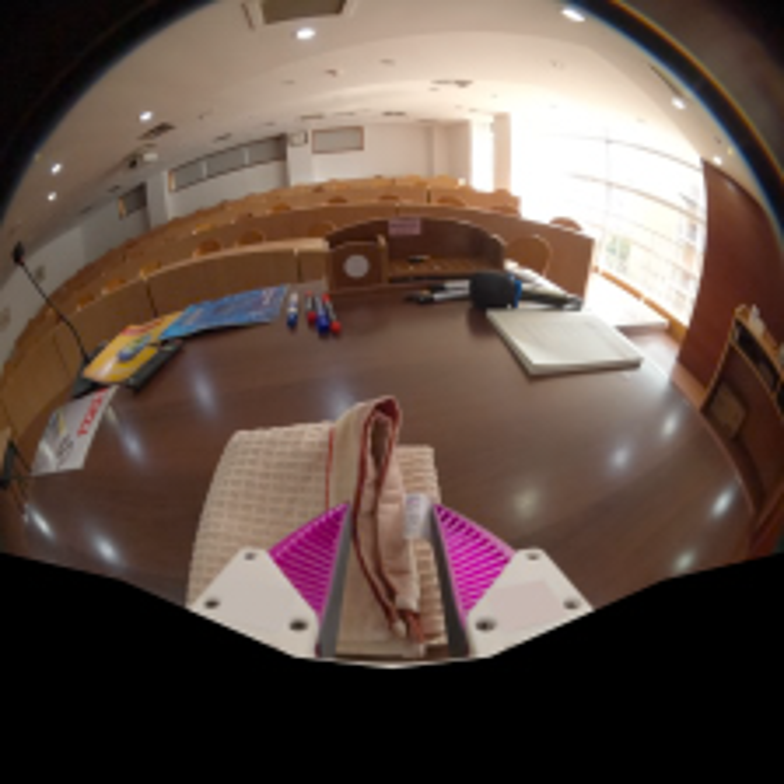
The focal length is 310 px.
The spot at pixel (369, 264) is six centimetres above the table.
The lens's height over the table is twenty-four centimetres.
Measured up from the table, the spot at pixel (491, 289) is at three centimetres.
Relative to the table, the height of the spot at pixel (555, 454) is zero centimetres.
